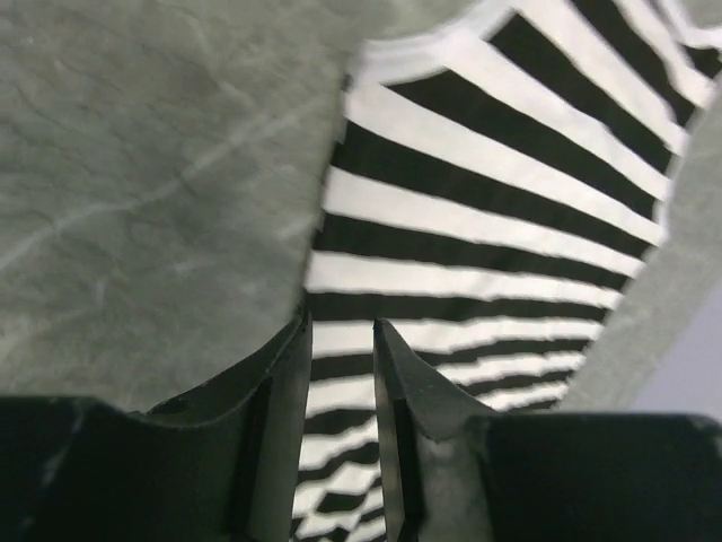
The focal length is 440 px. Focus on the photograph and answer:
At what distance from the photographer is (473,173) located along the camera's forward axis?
0.244 meters

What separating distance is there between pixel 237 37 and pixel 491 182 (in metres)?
0.163

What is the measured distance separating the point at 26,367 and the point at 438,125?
0.641 ft

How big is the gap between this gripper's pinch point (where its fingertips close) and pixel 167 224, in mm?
73

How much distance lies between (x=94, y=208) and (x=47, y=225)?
0.046ft

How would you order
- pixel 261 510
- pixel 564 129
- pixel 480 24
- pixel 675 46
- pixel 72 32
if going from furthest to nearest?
1. pixel 675 46
2. pixel 564 129
3. pixel 480 24
4. pixel 72 32
5. pixel 261 510

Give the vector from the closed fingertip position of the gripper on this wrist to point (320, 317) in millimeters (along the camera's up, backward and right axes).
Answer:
(-4, -74, -14)

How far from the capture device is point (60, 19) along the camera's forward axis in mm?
118

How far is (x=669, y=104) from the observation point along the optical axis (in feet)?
1.144

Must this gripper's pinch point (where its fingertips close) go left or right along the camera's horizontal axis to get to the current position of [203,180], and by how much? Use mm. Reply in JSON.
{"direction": "left", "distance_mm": 50}

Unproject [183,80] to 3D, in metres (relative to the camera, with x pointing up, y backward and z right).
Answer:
(0.062, -0.141, -0.057)

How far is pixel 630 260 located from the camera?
446mm

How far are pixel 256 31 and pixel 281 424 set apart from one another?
127mm

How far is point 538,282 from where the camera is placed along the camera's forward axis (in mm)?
347

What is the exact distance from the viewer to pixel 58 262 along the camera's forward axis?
0.468 feet

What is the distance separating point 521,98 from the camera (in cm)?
24.0

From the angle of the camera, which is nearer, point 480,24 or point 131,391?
point 131,391

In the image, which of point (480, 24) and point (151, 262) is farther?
point (480, 24)

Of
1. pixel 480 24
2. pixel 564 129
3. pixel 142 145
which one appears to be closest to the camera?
pixel 142 145

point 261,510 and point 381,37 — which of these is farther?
point 381,37

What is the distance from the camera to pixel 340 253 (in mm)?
213

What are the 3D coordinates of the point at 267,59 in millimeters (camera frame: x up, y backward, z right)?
(75, -154, -32)

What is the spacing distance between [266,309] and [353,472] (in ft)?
0.544

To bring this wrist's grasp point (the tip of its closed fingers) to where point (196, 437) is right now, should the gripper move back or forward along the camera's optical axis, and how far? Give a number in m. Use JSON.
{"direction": "back", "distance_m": 0.102}

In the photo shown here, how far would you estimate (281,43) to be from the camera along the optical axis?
6.08 inches

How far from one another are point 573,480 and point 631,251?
0.482 meters

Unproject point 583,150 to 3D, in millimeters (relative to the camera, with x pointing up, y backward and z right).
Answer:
(85, -301, 154)
